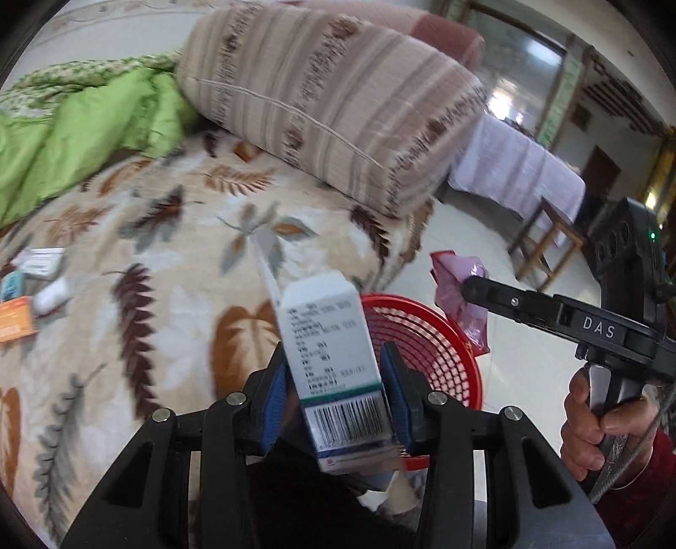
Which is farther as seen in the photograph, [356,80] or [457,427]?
[356,80]

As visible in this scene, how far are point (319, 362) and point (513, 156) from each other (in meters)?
1.889

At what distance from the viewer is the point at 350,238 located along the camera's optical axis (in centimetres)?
40.6

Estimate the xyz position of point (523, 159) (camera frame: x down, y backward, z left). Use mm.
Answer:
(-814, -1259, -1243)

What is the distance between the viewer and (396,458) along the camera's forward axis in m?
0.093

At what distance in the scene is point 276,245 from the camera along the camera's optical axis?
0.348 m

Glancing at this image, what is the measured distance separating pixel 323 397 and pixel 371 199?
1.353ft

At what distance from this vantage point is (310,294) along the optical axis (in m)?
0.105

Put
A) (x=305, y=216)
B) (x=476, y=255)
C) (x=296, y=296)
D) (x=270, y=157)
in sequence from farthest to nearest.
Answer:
(x=476, y=255)
(x=270, y=157)
(x=305, y=216)
(x=296, y=296)

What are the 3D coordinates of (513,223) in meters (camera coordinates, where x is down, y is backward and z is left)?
(-0.563, -2.045, -1.707)

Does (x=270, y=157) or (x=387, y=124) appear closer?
(x=387, y=124)

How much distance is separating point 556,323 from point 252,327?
260 mm

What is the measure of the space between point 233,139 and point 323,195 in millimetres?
398

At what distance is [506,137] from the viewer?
1239 millimetres

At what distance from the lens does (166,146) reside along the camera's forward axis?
0.467 metres

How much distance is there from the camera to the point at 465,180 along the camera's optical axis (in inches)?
61.89

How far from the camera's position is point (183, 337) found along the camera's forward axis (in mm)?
222

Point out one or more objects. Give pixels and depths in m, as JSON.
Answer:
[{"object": "white carton", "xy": [334, 363], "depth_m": 0.098}, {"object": "leaf-patterned bed", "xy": [169, 270], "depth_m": 0.272}]
